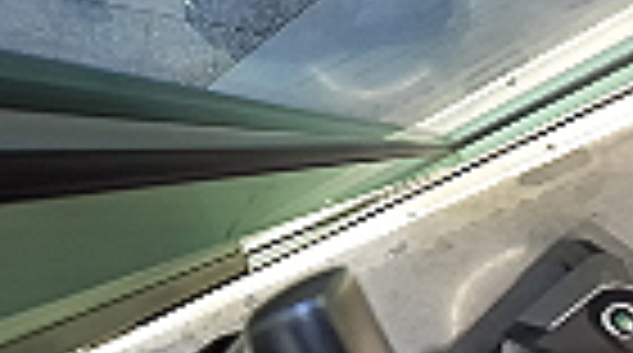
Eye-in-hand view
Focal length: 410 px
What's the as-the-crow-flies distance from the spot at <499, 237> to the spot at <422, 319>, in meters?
~0.290m.
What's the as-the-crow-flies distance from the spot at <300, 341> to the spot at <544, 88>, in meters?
~0.764m.
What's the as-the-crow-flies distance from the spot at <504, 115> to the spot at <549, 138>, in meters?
~0.246m.
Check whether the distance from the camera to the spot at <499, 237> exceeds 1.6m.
No.
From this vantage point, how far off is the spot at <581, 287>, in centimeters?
~72.4cm.
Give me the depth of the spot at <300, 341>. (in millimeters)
~104mm.
